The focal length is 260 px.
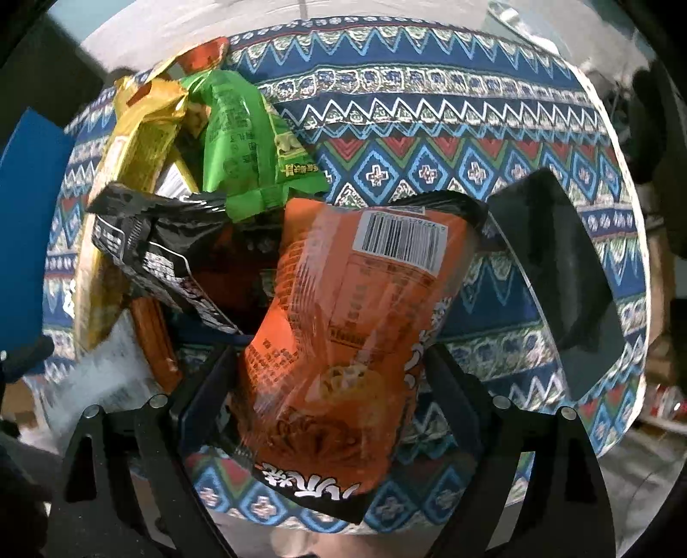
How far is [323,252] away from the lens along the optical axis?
9.0 centimetres

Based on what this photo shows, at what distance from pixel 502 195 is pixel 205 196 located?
6.57 inches

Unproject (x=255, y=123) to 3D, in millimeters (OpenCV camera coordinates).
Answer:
(-40, -79, 116)

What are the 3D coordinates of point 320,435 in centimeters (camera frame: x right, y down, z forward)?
(-0.4, 5.3, 7.7)

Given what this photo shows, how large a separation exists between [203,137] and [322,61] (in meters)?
0.12

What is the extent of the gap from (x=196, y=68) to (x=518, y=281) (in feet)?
0.86

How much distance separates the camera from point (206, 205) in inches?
2.87

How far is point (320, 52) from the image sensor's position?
15.9 centimetres

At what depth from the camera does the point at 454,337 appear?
0.14 m

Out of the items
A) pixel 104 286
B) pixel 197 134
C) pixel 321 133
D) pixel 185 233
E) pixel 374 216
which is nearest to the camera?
pixel 185 233

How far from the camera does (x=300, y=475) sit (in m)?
0.07

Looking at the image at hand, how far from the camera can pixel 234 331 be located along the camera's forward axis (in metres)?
0.13

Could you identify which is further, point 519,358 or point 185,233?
point 519,358

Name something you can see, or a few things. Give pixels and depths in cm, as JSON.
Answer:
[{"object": "patterned tablecloth", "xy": [451, 107], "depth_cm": 15.5}, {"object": "orange packet", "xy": [344, 309], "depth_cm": 8.5}]

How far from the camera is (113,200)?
72mm

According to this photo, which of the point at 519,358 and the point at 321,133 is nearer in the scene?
the point at 519,358

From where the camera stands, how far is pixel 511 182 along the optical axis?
0.480ft

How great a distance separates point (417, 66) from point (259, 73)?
0.13 meters
